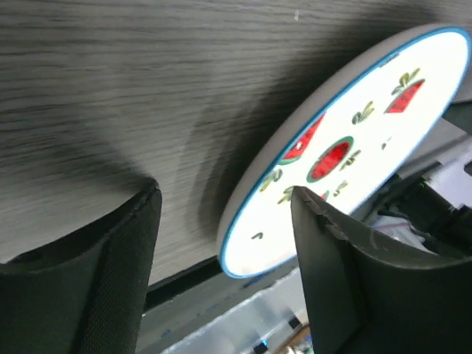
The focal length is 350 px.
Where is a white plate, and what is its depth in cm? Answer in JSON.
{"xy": [346, 139], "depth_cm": 22.7}
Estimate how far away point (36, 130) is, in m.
0.096
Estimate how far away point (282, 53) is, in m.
0.140
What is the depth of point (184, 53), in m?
0.110
